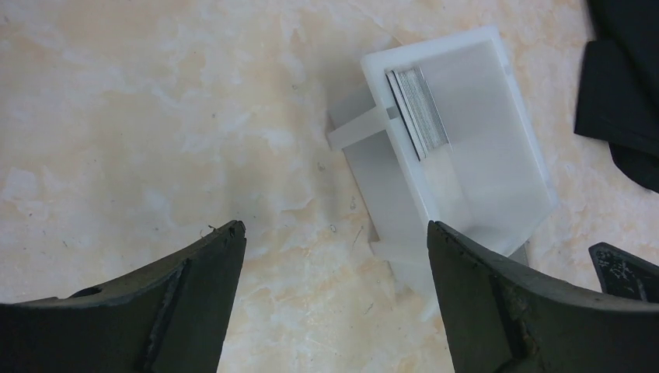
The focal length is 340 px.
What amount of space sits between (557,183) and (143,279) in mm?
422

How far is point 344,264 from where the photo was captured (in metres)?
0.254

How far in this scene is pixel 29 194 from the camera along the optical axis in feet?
0.584

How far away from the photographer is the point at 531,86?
0.374 meters

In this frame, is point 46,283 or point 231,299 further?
point 46,283

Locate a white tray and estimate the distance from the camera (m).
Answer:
[497,179], 0.279 m

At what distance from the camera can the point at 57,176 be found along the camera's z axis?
0.184m

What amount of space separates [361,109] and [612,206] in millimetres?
398

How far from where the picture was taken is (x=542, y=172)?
244mm

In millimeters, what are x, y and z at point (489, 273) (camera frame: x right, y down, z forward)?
(42, 23, 90)

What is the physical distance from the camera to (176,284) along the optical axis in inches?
3.43

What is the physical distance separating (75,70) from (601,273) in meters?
0.358

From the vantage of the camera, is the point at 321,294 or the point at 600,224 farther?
the point at 600,224

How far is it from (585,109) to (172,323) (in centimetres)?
48.8

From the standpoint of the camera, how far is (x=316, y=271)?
244 mm

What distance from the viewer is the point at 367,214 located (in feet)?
0.878

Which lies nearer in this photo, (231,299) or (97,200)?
(231,299)

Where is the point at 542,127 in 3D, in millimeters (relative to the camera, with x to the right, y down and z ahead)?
(235, -66, 376)

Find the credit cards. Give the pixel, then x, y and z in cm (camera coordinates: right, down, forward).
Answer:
[418, 109], at (5.3, -5.0, 21.5)
